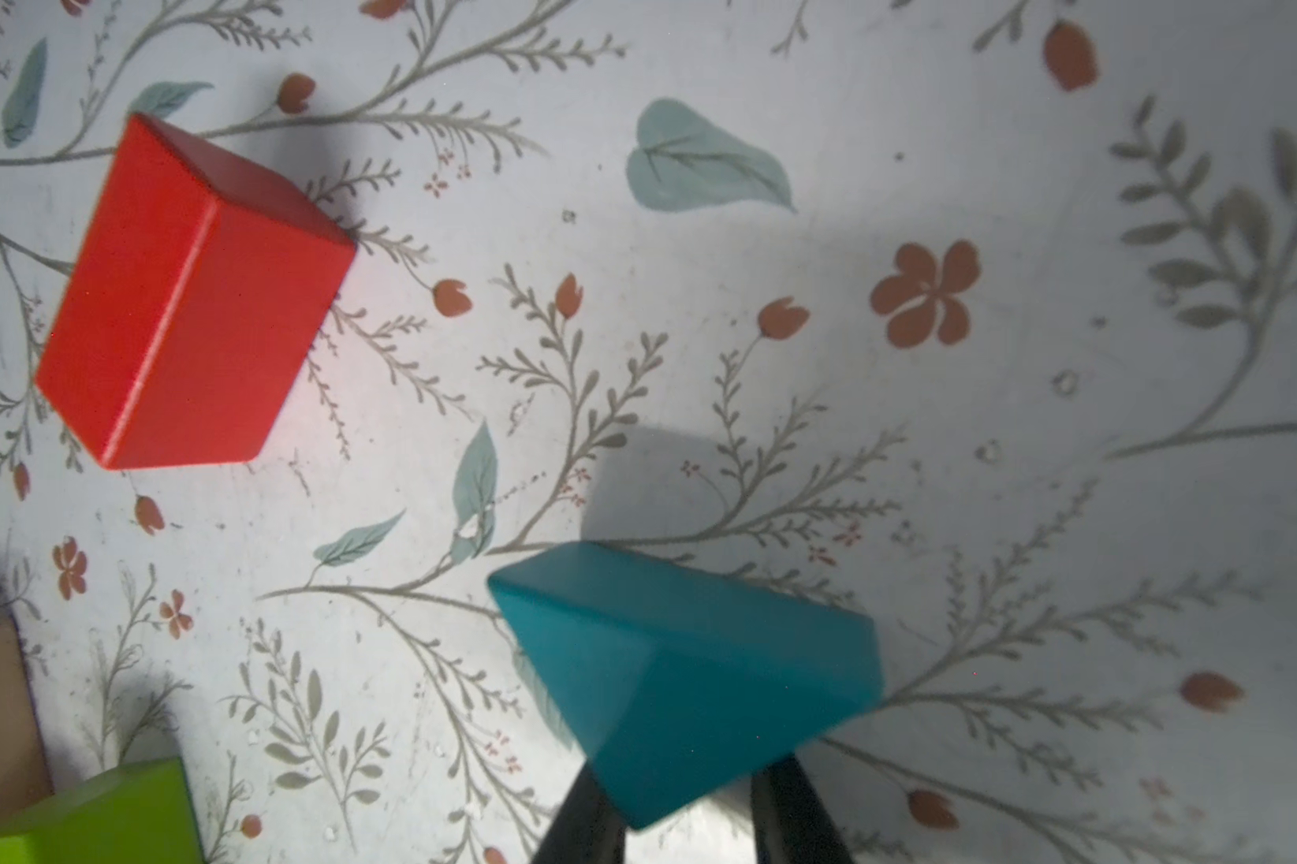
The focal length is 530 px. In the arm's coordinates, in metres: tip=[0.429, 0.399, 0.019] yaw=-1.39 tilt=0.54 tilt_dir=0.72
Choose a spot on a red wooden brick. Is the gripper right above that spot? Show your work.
Red wooden brick: pixel (211, 261)
Going straight down, the gripper lands at: (698, 766)
Offset right in the image ~ -0.090 m
Offset up in the image ~ 0.086 m
Image right, in the arm's axes = (cos(yaw), sin(yaw)) = (cos(-1.39), sin(-1.39)) = (0.180, -0.984)
Image up, in the arm's axes = (-sin(yaw), cos(yaw)) = (0.984, 0.180)
Move = offset right * image right + offset up * image up = -0.090 * (0.180, -0.984) + 0.086 * (0.984, 0.180) = (0.068, 0.104) m
Goal = tip + move = (0.429, 0.399) + (0.068, 0.104) = (0.497, 0.503) m
Distance to move = sqrt(0.068**2 + 0.104**2) = 0.124 m
Lined up (within 0.02 m)? 0.124 >= 0.02, so no
